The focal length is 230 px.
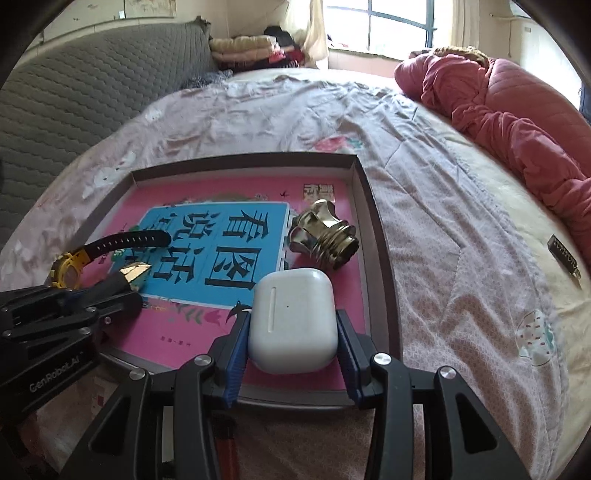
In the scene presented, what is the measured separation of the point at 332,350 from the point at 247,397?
5.7cm

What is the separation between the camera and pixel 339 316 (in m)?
0.108

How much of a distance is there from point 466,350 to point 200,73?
177.2cm

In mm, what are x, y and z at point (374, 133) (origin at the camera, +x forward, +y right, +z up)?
(344, 146, 225)

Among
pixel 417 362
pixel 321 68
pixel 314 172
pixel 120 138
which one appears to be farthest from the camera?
pixel 321 68

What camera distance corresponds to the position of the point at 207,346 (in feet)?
0.413

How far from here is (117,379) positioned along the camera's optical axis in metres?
0.111

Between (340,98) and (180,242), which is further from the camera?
(340,98)

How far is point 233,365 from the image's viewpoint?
0.077 meters

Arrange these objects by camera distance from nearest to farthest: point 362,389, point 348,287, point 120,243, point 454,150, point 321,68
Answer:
point 362,389 → point 348,287 → point 120,243 → point 454,150 → point 321,68

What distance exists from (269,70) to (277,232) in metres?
1.613

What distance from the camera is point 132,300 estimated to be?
0.130 m

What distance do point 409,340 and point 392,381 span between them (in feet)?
0.240

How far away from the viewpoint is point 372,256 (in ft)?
0.485

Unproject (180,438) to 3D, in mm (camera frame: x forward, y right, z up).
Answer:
(40, -29, -47)

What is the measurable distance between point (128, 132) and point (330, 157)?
583 millimetres

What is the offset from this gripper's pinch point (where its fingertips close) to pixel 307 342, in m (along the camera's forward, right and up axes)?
(-0.036, 0.005, 0.000)

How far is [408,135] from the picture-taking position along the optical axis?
347mm

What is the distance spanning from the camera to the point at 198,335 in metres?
0.131

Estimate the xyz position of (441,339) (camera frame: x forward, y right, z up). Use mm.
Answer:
(131, 108, -59)

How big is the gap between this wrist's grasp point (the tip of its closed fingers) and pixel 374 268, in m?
0.062

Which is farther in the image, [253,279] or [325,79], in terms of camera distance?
[325,79]

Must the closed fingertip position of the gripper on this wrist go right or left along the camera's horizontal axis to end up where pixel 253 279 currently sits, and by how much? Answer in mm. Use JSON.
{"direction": "left", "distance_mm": 29}

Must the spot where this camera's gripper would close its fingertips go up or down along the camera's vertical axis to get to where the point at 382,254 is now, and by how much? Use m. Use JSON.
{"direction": "up", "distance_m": 0.039}

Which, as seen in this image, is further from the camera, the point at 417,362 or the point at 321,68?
the point at 321,68

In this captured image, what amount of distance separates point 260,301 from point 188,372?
5.3 cm

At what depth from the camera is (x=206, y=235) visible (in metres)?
0.189
